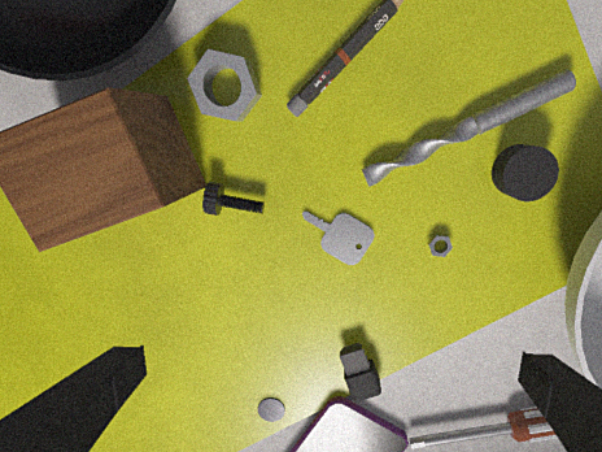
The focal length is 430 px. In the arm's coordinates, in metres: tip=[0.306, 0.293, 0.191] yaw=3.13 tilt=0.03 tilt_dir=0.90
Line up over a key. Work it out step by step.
Key: at (343, 237)
Spot straight below the gripper: (340, 223)
Error right in the picture: about 0.002 m
Error up in the picture: about -0.009 m
Picture right, in the arm's axes = (cos(yaw), sin(yaw)) = (cos(3.13), sin(3.13)) = (-1.000, 0.012)
Picture up, in the arm's axes = (-sin(yaw), cos(yaw)) = (-0.012, -1.000)
Move = error right * picture right + error up * picture up = 0.002 * (-1.000, 0.012) + (-0.009) * (-0.012, -1.000) = (-0.002, 0.009) m
Goal = tip + move = (0.306, 0.293) + (-0.002, 0.009) = (0.304, 0.302) m
Distance to move = sqrt((-0.002)^2 + 0.009^2) = 0.009 m
Lined up before moving (within 0.02 m)? 0.009 < 0.02, so yes
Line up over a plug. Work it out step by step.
Plug: at (360, 373)
Spot straight below the gripper: (340, 223)
Error right in the picture: about 0.016 m
Error up in the picture: about -0.099 m
Picture right, in the arm's axes = (cos(yaw), sin(yaw)) = (cos(3.13), sin(3.13)) = (-1.000, 0.012)
Picture up, in the arm's axes = (-sin(yaw), cos(yaw)) = (-0.012, -1.000)
Move = error right * picture right + error up * picture up = 0.016 * (-1.000, 0.012) + (-0.099) * (-0.012, -1.000) = (-0.015, 0.099) m
Goal = tip + move = (0.306, 0.293) + (-0.015, 0.099) = (0.291, 0.392) m
Distance to move = sqrt((-0.015)^2 + 0.099^2) = 0.100 m
Lined up before moving (within 0.02 m)? 0.100 >= 0.02, so no
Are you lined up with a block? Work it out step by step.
Block: at (92, 164)
Spot straight below the gripper: (340, 223)
Error right in the picture: about -0.111 m
Error up in the picture: about 0.039 m
Picture right, in the arm's axes = (cos(yaw), sin(yaw)) = (cos(3.13), sin(3.13)) = (-1.000, 0.012)
Picture up, in the arm's axes = (-sin(yaw), cos(yaw)) = (-0.012, -1.000)
Move = error right * picture right + error up * picture up = -0.111 * (-1.000, 0.012) + 0.039 * (-0.012, -1.000) = (0.111, -0.040) m
Goal = tip + move = (0.306, 0.293) + (0.111, -0.040) = (0.417, 0.253) m
Distance to move = sqrt(0.111^2 + (-0.040)^2) = 0.118 m
Lined up (within 0.02 m)? 0.118 >= 0.02, so no
